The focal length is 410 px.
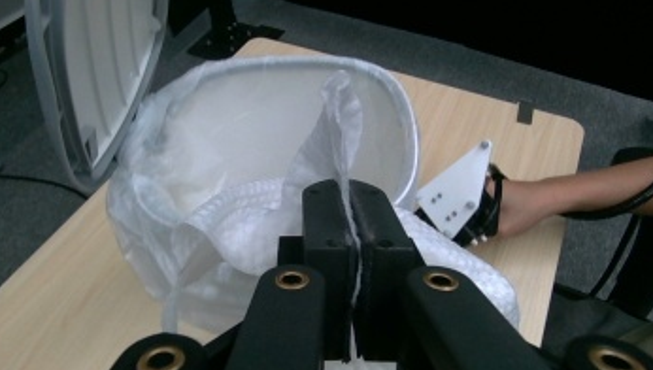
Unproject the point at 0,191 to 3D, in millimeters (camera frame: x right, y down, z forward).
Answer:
(-1228, 25, 1468)

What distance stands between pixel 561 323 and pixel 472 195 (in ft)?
1.037

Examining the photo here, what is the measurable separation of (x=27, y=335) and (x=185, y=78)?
1.216 ft

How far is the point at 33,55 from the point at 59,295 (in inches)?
17.38

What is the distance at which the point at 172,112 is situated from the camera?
1.069ft

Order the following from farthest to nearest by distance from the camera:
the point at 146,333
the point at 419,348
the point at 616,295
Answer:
1. the point at 616,295
2. the point at 146,333
3. the point at 419,348

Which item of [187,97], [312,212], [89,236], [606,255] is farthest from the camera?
[606,255]

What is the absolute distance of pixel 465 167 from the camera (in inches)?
14.71

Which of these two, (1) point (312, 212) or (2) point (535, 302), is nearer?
(1) point (312, 212)

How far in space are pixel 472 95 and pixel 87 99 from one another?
0.590 m

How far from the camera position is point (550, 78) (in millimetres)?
1664

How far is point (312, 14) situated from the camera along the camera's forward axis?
1.990 m

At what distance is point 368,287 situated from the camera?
0.266 ft

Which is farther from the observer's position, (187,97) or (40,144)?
(40,144)

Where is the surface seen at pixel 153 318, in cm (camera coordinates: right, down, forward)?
(-20.2, 15.6, 46.6)

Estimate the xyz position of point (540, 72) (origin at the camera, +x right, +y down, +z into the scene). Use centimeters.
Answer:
(85.6, -45.0, 168.5)

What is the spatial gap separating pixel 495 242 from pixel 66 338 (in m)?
0.523

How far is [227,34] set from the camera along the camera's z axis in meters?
1.853

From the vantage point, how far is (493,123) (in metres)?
0.635

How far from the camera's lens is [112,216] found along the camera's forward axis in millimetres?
271

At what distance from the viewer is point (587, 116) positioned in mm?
1538

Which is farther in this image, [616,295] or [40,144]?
[40,144]

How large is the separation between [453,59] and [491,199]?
4.971 feet
